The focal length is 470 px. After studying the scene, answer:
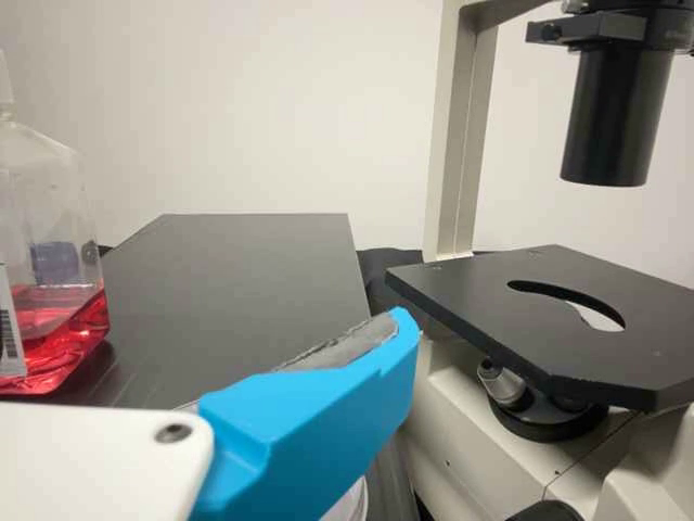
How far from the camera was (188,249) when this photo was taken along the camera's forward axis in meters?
0.493

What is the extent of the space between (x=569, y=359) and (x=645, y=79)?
0.153 m

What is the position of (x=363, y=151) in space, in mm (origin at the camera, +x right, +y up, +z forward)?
(32, 219, 955)

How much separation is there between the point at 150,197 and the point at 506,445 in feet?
2.739

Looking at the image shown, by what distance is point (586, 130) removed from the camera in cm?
27.1

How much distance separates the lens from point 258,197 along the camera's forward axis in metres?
0.961

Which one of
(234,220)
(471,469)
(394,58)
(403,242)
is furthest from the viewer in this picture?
(403,242)

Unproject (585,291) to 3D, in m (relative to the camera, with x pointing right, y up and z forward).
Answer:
(0.165, -0.022, 0.332)

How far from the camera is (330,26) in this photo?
0.878m

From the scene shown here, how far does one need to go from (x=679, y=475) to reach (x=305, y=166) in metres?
0.814

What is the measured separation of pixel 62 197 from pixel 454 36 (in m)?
0.295

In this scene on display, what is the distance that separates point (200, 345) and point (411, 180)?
758mm

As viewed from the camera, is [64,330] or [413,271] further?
[413,271]

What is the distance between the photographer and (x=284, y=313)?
346 mm

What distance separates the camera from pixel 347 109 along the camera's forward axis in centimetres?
92.6

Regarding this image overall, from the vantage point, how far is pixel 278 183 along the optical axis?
957 millimetres

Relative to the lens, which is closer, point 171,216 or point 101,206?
point 171,216

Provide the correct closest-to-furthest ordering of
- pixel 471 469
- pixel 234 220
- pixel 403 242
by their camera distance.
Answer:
1. pixel 471 469
2. pixel 234 220
3. pixel 403 242

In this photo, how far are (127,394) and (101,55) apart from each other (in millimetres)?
812

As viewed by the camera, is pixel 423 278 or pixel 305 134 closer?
pixel 423 278

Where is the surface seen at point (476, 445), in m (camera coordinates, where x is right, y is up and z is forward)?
(0.091, -0.131, 0.335)

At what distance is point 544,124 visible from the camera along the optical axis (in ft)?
3.071

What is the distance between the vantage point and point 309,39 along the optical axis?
88.0 centimetres
